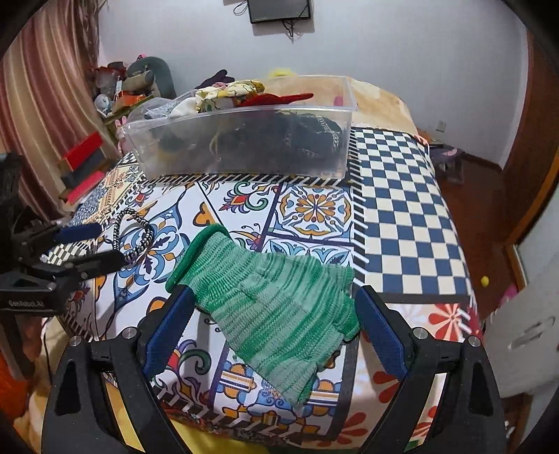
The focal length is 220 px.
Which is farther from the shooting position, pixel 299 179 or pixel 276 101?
pixel 299 179

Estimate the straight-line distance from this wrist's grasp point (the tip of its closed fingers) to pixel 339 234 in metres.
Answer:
0.065

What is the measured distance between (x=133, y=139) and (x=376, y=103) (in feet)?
2.469

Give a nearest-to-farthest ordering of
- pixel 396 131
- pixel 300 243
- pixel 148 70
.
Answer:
1. pixel 300 243
2. pixel 396 131
3. pixel 148 70

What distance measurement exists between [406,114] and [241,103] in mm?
732

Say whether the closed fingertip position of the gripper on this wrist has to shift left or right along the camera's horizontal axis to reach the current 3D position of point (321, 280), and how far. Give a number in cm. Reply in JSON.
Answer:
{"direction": "right", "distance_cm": 2.5}

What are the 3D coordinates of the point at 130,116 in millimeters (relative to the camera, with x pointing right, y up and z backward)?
(-173, 139, -191)

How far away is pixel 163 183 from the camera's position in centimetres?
24.2

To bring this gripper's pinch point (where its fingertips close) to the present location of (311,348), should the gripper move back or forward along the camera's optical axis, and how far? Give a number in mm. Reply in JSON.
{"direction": "back", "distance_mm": 35}

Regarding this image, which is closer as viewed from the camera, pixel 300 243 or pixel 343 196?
pixel 300 243

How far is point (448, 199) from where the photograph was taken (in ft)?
3.283

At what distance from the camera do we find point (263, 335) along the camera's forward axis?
0.099 meters

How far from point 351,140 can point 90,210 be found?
1.297ft

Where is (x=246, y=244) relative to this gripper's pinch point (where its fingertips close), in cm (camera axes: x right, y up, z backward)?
(-2.1, 2.7, -3.2)

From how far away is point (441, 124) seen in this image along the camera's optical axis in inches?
45.60

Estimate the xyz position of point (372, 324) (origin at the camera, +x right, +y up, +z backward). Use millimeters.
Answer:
(45, -42, -84)

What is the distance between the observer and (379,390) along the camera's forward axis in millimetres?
83

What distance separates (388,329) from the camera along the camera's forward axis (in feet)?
0.231

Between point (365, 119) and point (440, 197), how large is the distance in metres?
0.497

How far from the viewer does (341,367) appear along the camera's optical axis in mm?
98

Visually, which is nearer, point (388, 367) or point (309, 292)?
point (388, 367)

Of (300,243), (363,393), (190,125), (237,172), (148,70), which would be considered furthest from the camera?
(148,70)

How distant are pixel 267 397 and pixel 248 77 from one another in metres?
1.738

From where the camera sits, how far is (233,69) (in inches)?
49.58

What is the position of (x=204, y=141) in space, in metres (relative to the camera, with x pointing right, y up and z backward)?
(-0.068, 0.090, -0.195)

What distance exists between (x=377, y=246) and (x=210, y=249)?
0.116 m

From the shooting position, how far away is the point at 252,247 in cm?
15.8
